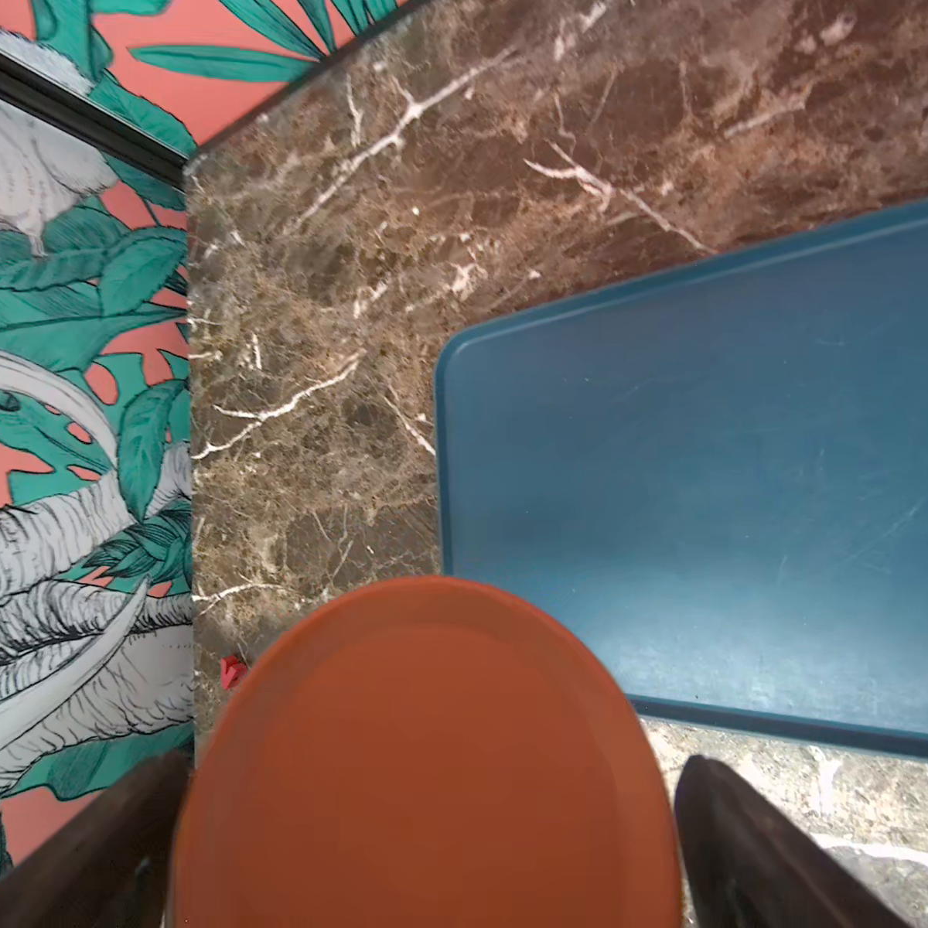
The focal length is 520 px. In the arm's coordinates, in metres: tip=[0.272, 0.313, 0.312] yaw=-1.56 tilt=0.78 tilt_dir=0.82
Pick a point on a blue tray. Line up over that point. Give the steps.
Blue tray: at (817, 462)
Where the gripper would land: (697, 582)
Error right in the picture: about 0.063 m
Error up in the picture: about 0.070 m
Picture right, in the arm's axes = (cos(yaw), sin(yaw)) = (cos(-1.56), sin(-1.56)) = (0.011, -1.000)
Picture up, in the arm's axes = (-sin(yaw), cos(yaw)) = (1.000, 0.011)
Move = error right * picture right + error up * picture up = 0.063 * (0.011, -1.000) + 0.070 * (1.000, 0.011) = (0.071, -0.062) m
Goal = tip + move = (0.272, 0.313) + (0.071, -0.062) = (0.343, 0.251) m
Distance to move = sqrt(0.071^2 + (-0.062)^2) = 0.094 m
Lined up already (within 0.02 m)? 0.094 >= 0.02, so no
